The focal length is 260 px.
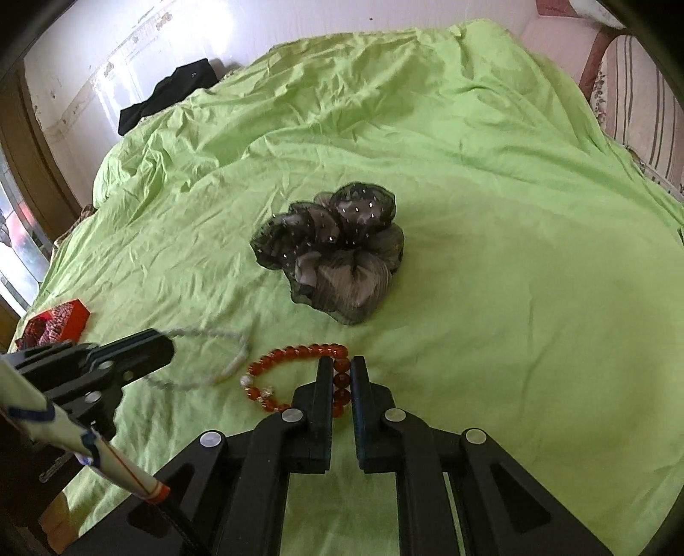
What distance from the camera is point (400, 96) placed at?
278 millimetres

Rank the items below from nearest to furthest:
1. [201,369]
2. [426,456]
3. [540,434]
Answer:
[426,456] < [540,434] < [201,369]

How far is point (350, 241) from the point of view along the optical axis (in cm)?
15.0

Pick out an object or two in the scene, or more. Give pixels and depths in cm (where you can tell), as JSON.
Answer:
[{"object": "red bead bracelet", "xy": [295, 355]}, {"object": "dark organza scrunchie", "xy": [338, 257], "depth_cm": 14.6}]

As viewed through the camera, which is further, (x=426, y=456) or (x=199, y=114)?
(x=199, y=114)

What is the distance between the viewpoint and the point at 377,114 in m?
0.293

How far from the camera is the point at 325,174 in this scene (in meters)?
0.285

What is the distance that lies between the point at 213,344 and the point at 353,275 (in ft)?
0.349

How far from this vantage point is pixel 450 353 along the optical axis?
0.410 ft

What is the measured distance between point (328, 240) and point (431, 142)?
0.229 meters

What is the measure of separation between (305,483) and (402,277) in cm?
13.3

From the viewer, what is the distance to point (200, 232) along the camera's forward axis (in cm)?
26.5

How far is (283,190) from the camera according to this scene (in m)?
0.279

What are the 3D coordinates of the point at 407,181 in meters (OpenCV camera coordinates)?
(0.070, -0.114, 0.240)

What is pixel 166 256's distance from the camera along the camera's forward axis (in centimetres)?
25.4

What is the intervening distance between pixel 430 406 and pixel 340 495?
0.060 meters

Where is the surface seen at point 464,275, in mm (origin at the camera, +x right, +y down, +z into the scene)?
(80, -13, 153)

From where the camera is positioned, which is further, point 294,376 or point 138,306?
point 138,306
